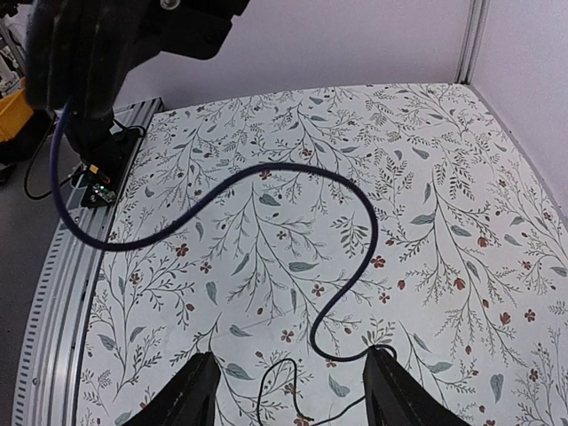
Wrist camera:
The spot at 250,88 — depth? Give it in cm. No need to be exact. around 63 cm
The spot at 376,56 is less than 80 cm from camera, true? yes
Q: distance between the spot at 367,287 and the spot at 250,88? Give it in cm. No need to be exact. around 50 cm
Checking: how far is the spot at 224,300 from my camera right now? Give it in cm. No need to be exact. around 34 cm
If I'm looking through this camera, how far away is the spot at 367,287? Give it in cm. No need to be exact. around 33 cm
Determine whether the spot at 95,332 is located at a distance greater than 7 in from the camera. yes
